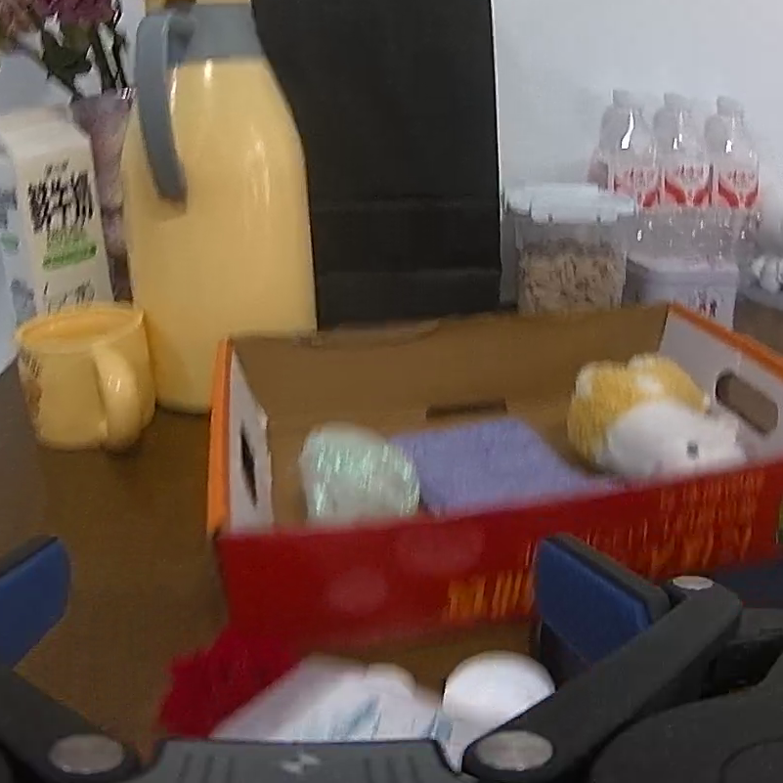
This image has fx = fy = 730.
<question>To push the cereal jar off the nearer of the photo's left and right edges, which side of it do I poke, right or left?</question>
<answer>left</answer>
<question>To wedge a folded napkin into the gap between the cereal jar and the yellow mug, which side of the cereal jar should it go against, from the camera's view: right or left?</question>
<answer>left</answer>
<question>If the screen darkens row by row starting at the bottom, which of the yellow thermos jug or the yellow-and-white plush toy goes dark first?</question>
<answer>the yellow-and-white plush toy</answer>
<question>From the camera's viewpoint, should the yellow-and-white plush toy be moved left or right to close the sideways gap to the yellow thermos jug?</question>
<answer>left</answer>
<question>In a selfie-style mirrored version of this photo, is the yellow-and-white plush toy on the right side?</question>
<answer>no</answer>
